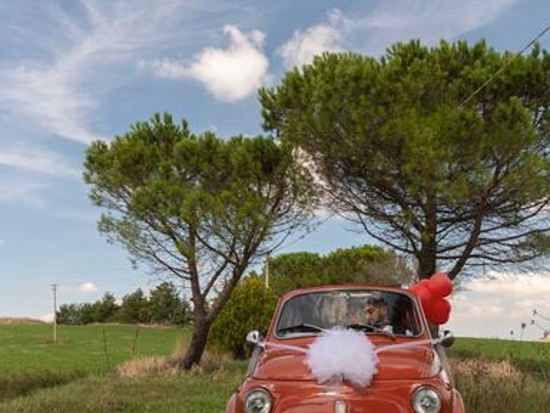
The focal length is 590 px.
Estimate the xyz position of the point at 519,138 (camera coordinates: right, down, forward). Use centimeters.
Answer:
(599, -169, 1404)

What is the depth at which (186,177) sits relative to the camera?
1841 cm

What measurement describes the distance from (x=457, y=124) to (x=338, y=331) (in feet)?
34.6

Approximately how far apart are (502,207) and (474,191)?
4.25 ft

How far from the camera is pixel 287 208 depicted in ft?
60.7

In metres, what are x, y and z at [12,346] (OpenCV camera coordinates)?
(-15.19, 8.19, 36.42)

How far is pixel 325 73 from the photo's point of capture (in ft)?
52.5

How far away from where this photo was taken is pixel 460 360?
44.6 ft

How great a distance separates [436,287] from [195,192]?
369 inches

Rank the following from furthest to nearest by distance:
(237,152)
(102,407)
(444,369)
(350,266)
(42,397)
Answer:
(350,266), (237,152), (42,397), (102,407), (444,369)

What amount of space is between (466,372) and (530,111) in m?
7.09

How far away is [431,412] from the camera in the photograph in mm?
3998

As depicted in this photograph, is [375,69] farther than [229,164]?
No

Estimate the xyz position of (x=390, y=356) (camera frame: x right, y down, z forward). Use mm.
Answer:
(902, 1171, 4523)

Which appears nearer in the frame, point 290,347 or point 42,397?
point 290,347

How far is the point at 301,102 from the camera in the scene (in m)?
17.0

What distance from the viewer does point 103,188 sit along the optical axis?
62.8 ft

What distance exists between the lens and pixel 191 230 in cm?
1801

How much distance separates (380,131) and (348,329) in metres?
10.3

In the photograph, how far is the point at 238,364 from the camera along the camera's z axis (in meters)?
18.6

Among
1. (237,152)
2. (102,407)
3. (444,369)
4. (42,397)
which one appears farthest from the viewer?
(237,152)

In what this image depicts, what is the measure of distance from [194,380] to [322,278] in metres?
11.4
